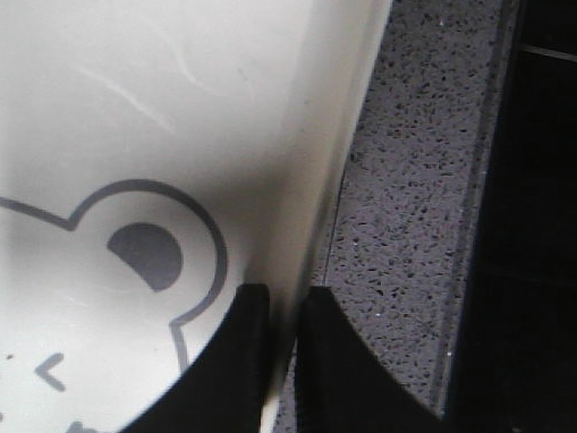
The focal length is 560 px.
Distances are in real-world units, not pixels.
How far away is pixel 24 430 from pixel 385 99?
17.6cm

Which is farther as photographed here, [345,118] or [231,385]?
[345,118]

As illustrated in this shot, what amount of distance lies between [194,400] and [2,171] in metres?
0.08

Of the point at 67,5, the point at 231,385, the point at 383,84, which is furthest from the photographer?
the point at 383,84

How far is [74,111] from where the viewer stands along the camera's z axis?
0.13 metres

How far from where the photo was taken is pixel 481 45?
240 mm

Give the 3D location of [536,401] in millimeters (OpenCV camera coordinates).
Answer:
(104, 77, 243)

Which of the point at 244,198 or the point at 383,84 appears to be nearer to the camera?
the point at 244,198

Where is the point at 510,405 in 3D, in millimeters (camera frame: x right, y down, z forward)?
(93, 79, 243)

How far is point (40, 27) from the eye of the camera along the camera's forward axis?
0.428ft

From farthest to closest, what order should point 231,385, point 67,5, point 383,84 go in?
1. point 383,84
2. point 67,5
3. point 231,385

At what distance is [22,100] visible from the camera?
0.13m

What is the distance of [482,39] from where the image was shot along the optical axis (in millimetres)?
240

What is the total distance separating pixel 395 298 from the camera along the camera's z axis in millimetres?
243

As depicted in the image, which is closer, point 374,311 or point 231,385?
point 231,385

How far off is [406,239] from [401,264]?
1.1 cm

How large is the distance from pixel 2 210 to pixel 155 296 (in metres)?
0.04

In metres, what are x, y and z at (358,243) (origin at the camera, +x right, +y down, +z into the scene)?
(0.030, 0.011, 0.241)

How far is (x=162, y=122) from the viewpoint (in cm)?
13.5

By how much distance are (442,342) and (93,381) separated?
0.515 feet

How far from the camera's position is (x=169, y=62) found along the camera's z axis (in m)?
0.13

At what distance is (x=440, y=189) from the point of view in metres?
0.24

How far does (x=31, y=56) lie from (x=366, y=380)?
10.6 cm
